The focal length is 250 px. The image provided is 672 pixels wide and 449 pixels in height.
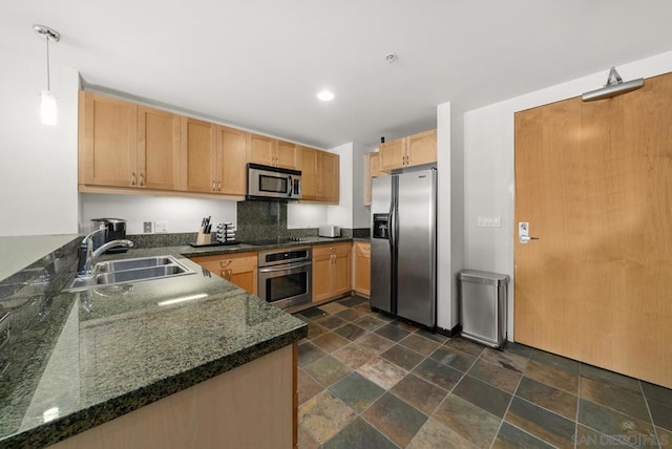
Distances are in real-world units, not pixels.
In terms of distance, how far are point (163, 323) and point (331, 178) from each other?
10.8ft

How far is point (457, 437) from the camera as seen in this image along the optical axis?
1384 mm

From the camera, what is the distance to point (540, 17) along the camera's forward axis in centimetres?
147

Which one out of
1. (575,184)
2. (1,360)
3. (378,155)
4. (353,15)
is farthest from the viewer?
(378,155)

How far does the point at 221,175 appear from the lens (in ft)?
9.12

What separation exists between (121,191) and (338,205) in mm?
2641

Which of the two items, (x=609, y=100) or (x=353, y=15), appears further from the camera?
(x=609, y=100)

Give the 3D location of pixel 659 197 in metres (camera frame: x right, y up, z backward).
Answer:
(2.29, 0.19, -1.79)

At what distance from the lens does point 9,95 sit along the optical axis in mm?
1805

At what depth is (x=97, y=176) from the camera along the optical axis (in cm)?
211

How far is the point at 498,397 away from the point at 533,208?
1601 millimetres

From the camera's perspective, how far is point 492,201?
257 centimetres

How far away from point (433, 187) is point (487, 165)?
0.60 meters

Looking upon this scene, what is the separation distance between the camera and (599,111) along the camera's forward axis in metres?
2.01

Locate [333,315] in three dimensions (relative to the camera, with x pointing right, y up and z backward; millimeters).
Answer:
(-32, -1090, -3051)

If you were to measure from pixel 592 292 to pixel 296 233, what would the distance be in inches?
128

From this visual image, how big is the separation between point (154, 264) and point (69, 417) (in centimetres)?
195

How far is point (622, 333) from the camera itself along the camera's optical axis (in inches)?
75.9

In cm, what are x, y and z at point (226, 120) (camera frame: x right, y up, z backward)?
(-130, 124, -301)

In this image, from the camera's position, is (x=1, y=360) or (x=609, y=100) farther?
(x=609, y=100)

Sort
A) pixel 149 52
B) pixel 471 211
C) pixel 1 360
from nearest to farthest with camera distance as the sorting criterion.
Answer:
pixel 1 360 → pixel 149 52 → pixel 471 211

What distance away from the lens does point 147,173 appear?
7.69ft

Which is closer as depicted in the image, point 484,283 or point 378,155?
point 484,283
